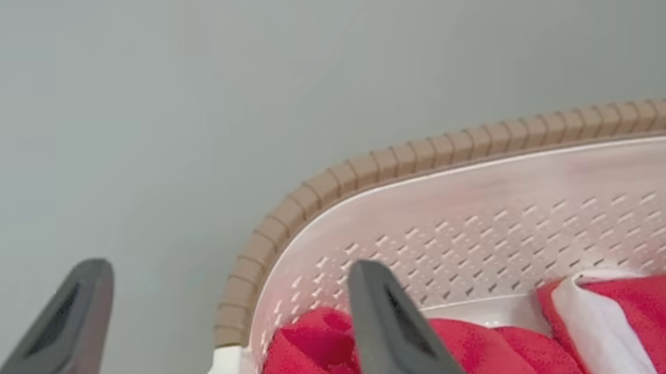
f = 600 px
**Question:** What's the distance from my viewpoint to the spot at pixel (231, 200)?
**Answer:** Looks like 33.4 cm.

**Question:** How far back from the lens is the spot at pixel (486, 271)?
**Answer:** 27.4 cm or so.

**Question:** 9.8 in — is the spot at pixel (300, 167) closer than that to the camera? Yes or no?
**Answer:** No.

